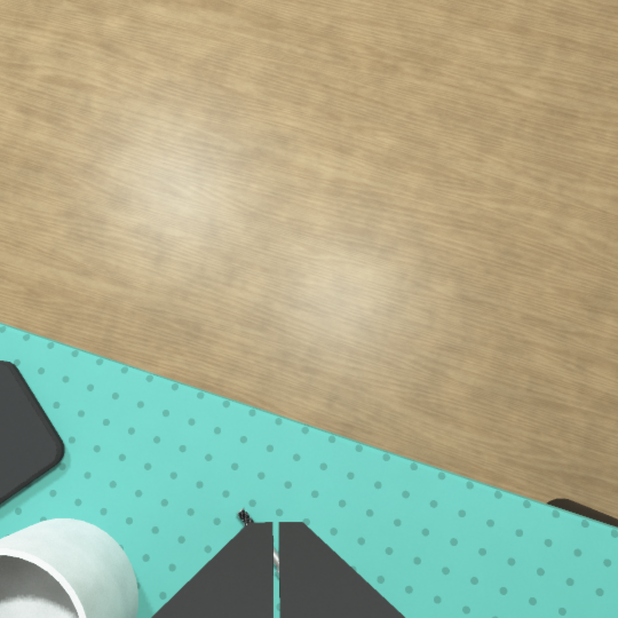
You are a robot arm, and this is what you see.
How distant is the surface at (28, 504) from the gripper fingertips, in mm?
317 mm
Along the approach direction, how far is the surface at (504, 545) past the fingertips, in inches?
8.1 in
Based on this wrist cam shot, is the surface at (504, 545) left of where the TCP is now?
no
